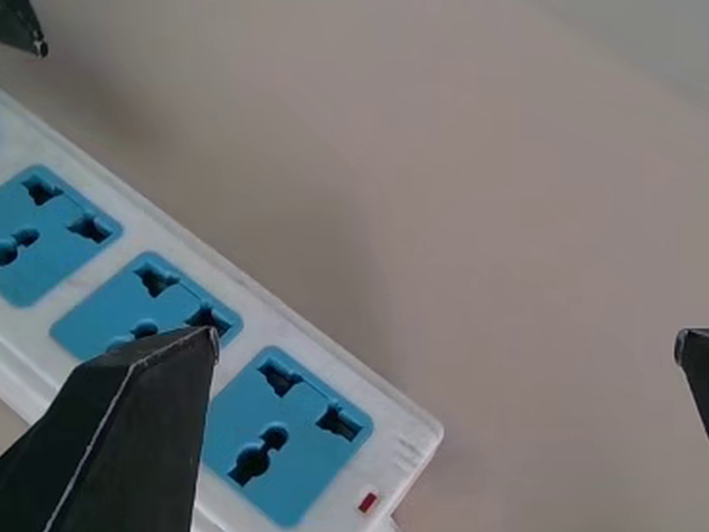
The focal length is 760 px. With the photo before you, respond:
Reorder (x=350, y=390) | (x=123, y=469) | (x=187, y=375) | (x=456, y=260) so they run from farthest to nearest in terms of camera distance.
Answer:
(x=456, y=260) > (x=350, y=390) > (x=187, y=375) > (x=123, y=469)

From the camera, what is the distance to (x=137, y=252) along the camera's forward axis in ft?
0.669

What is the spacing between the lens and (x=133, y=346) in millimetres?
89

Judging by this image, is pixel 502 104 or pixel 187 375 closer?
pixel 187 375

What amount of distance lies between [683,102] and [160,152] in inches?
9.24

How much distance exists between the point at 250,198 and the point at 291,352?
84 mm

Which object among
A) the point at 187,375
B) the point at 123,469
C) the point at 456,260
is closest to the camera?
the point at 123,469

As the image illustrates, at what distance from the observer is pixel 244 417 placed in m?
0.184

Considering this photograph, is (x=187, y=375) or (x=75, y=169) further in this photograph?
(x=75, y=169)

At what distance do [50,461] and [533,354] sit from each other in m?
0.203

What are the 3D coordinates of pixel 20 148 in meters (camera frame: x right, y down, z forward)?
(-0.093, -0.033, 0.216)

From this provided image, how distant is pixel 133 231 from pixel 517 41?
0.214 metres

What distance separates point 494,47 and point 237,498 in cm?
24.2

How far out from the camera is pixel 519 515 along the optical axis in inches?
8.51

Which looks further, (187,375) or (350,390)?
(350,390)

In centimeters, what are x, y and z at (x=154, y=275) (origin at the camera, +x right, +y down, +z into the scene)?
(-5.3, 0.3, 20.5)

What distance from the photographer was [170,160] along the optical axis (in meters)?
0.267

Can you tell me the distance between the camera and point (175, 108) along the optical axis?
28.0cm

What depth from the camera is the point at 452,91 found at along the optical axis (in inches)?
12.50

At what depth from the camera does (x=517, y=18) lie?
35.5 cm

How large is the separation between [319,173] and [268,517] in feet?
0.452

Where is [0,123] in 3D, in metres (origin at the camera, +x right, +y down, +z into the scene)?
(-0.100, -0.040, 0.219)

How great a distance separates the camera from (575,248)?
11.06 inches
